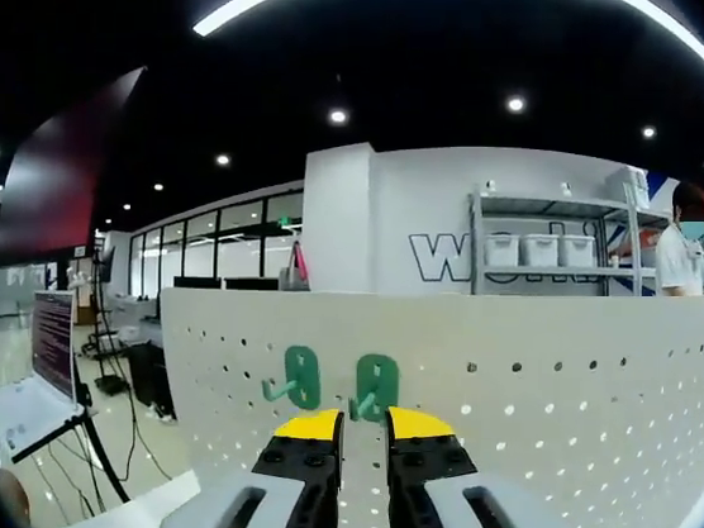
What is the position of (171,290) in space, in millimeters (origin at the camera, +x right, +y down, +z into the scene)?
(-182, 23, 225)

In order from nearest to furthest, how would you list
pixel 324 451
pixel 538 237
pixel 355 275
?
pixel 324 451, pixel 538 237, pixel 355 275

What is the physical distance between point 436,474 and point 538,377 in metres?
0.093

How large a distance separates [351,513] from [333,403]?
0.356ft

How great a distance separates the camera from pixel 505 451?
11.0cm

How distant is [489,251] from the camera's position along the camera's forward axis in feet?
5.870

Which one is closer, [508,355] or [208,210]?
[508,355]

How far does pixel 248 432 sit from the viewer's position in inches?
7.08

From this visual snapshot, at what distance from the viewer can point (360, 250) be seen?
247.8 centimetres

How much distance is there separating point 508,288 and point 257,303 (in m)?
2.476

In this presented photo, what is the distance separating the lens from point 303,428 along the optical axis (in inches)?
3.11

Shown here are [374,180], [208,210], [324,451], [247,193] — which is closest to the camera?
[324,451]

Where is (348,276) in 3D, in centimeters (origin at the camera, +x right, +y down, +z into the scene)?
(-2.9, 11.8, 249.2)

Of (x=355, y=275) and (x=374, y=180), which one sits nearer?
(x=355, y=275)

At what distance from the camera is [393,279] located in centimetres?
257.8

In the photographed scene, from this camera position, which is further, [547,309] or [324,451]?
[547,309]

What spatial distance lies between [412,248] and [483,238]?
2.748 feet

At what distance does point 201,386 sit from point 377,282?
2457 mm

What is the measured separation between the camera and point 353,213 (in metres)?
2.529

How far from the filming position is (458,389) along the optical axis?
0.412ft

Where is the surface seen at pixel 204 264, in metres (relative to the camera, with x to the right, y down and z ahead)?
(-2.566, -0.043, 4.163)

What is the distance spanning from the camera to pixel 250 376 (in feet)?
0.587

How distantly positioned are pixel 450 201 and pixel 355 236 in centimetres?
98.1
